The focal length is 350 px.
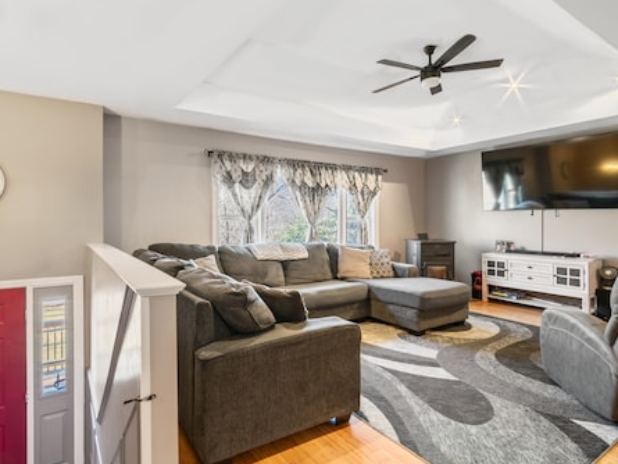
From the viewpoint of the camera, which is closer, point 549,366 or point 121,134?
point 549,366

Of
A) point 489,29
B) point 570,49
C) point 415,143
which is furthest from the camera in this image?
point 415,143

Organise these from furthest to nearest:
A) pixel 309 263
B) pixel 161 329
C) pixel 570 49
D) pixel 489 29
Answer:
pixel 309 263 > pixel 570 49 > pixel 489 29 > pixel 161 329

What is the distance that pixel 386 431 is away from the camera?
7.70 feet

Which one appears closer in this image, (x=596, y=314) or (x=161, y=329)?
(x=161, y=329)

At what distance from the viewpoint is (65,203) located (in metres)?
2.87

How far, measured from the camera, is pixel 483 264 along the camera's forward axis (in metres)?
5.76

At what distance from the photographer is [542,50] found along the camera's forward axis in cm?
319

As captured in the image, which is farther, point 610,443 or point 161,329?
point 610,443

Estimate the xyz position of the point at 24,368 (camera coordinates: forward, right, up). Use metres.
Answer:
(2.69, -2.34, -1.12)

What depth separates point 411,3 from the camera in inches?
89.7

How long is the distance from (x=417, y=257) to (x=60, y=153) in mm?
5004

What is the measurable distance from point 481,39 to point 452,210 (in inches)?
158

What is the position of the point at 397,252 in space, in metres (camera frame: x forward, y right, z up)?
(6.49, 1.56, -0.34)

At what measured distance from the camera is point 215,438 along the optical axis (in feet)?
6.12

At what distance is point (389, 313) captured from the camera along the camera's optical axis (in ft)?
14.2

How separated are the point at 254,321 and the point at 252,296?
0.49 ft

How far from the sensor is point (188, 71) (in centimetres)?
250

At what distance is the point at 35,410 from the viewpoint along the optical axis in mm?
2741

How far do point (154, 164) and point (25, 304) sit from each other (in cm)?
192

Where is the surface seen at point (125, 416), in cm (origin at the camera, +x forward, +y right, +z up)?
(150, -81, -81)

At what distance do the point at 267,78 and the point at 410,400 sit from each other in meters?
3.10

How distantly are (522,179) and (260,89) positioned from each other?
4.05 metres
